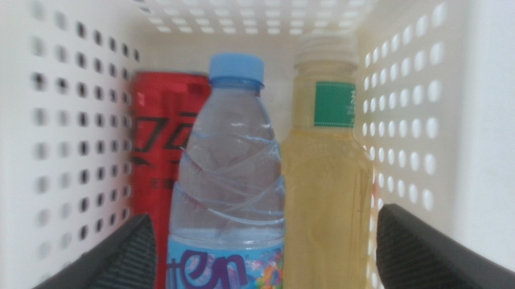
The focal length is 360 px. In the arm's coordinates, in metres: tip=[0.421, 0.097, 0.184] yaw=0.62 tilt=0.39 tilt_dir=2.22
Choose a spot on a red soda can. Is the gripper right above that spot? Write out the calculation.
Red soda can: at (161, 160)
Going straight down, the gripper lands at: (268, 206)
Offset right in the image ≈ -0.068 m
Offset up in the image ≈ 0.025 m
Image right, in the arm's axes = (cos(yaw), sin(yaw)) = (cos(0.62), sin(0.62)) = (0.814, 0.581)
Image up, in the arm's axes = (-sin(yaw), cos(yaw)) = (-0.581, 0.814)
Move = offset right × image right + offset up × image up = -0.068 × (0.814, 0.581) + 0.025 × (-0.581, 0.814) = (-0.070, -0.019) m
New position = tip + move = (0.421, 0.097) + (-0.070, -0.019) = (0.351, 0.078) m
Distance to move = √((-0.070)² + (-0.019)²) = 0.073 m
Lined up (within 0.02 m)? 0.073 ≥ 0.02, so no
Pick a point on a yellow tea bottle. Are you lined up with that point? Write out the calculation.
Yellow tea bottle: at (327, 185)
Going straight down, the gripper lands at: (268, 206)
Offset right in the image ≈ 0.035 m
Offset up in the image ≈ 0.008 m
Image right, in the arm's axes = (cos(yaw), sin(yaw)) = (cos(0.62), sin(0.62)) = (0.814, 0.581)
Image up, in the arm's axes = (-sin(yaw), cos(yaw)) = (-0.581, 0.814)
Move = offset right × image right + offset up × image up = 0.035 × (0.814, 0.581) + 0.008 × (-0.581, 0.814) = (0.024, 0.027) m
New position = tip + move = (0.421, 0.097) + (0.024, 0.027) = (0.445, 0.124) m
Distance to move = √(0.024² + 0.027²) = 0.036 m
Lined up (within 0.02 m)? 0.036 ≥ 0.02, so no
